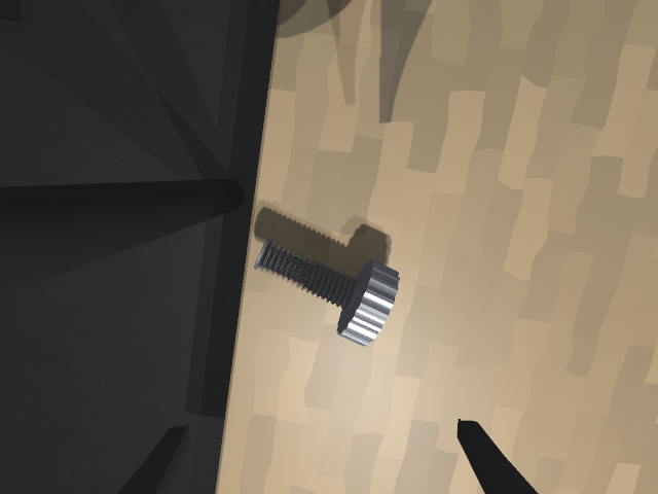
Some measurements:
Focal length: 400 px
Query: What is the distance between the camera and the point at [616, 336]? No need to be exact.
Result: 26 cm
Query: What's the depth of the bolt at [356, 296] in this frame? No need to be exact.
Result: 22 cm
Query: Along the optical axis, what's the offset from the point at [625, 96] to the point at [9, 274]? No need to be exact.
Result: 6 cm
